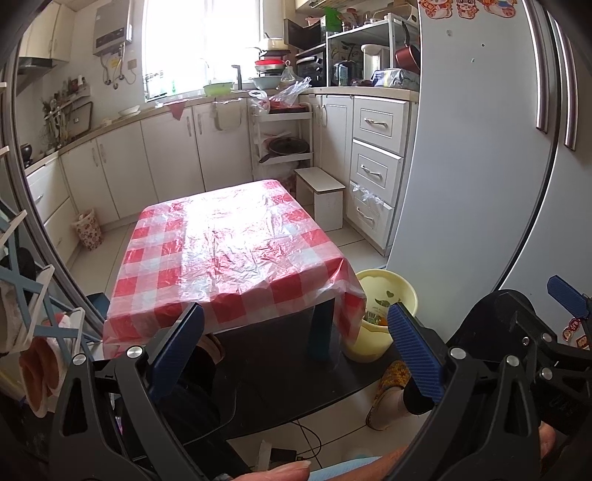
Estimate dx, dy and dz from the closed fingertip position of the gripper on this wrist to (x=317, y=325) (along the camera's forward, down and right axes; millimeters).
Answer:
(451, 193, 62)

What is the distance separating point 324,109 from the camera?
3.778 feet

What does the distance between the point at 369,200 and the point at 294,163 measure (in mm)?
673

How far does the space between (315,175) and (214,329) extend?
1104 millimetres

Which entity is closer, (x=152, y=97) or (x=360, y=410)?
(x=360, y=410)

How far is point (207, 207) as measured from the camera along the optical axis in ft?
2.127

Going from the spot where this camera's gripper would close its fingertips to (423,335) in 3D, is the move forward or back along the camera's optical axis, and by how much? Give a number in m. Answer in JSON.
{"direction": "back", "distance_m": 0.051}

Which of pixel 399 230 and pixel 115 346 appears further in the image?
pixel 399 230

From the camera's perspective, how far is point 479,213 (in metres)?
0.398

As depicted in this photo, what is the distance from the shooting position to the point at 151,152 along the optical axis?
48.40 inches

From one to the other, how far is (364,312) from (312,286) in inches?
6.04

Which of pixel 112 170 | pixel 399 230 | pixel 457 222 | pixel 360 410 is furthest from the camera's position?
pixel 112 170

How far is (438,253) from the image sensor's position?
21.76 inches

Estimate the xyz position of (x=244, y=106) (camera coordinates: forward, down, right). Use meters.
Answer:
(1.256, -0.859, -0.320)

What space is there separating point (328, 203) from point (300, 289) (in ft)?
2.780

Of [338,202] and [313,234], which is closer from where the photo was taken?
[313,234]

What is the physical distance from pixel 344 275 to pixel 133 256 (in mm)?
495

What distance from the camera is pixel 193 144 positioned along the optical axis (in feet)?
4.323

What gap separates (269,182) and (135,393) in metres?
0.784

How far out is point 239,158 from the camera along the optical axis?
1497 mm

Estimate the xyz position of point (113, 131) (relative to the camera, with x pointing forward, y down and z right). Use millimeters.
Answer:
(1019, -723, -1206)

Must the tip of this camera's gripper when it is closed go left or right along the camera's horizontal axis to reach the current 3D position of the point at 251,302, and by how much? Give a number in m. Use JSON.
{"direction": "left", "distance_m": 0.075}

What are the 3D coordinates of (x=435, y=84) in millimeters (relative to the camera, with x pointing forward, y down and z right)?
(385, -392, 353)

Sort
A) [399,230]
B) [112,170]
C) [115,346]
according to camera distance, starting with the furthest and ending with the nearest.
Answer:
[112,170] > [399,230] > [115,346]

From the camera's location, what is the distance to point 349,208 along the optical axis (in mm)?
1207

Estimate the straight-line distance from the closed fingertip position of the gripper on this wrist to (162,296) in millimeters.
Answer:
347

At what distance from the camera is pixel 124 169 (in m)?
1.196
